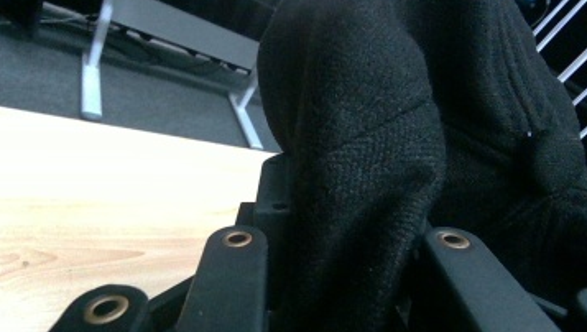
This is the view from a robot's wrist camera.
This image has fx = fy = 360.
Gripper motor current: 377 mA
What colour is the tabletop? Light wood, pale beige
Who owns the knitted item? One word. Unknown
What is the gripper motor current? The gripper motor current is 377 mA.
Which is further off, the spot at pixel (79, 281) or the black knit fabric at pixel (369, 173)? The spot at pixel (79, 281), by depth.
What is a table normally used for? It gives a flat surface for putting things on or working at.
